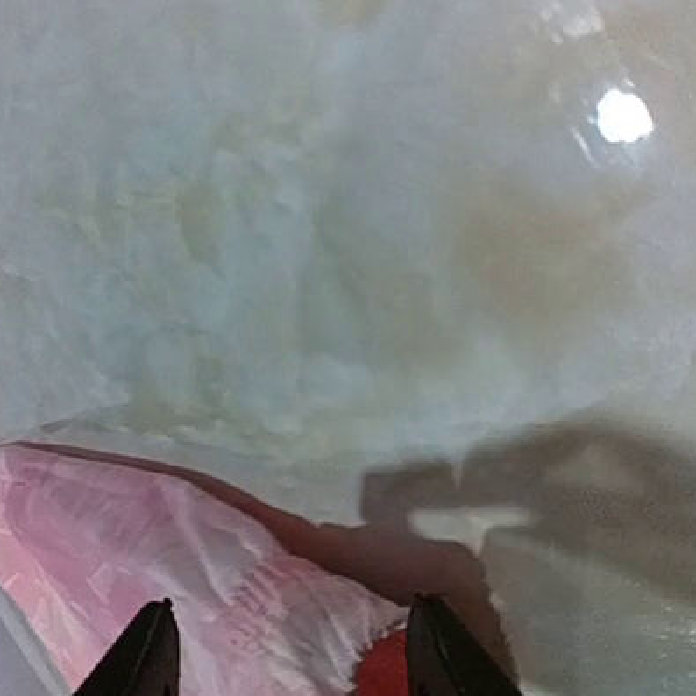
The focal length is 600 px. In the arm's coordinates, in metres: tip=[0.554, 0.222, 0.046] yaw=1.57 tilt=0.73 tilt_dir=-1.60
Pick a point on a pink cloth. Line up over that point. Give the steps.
Pink cloth: at (284, 639)
Where the gripper would land: (406, 520)
Error right in the image ≈ -0.011 m
Error up in the image ≈ -0.022 m
Image right, in the arm's axes = (cos(yaw), sin(yaw)) = (cos(1.57), sin(1.57)) = (0.001, 1.000)
Image up, in the arm's axes = (-sin(yaw), cos(yaw)) = (-1.000, 0.001)
Move = error right × image right + error up × image up = -0.011 × (0.001, 1.000) + (-0.022) × (-1.000, 0.001) = (0.022, -0.011) m
New position = tip + move = (0.554, 0.222) + (0.022, -0.011) = (0.576, 0.211) m
Length of the move = √(0.022² + (-0.011)²) = 0.025 m
Lined up already (within 0.02 m)? 0.025 ≥ 0.02, so no
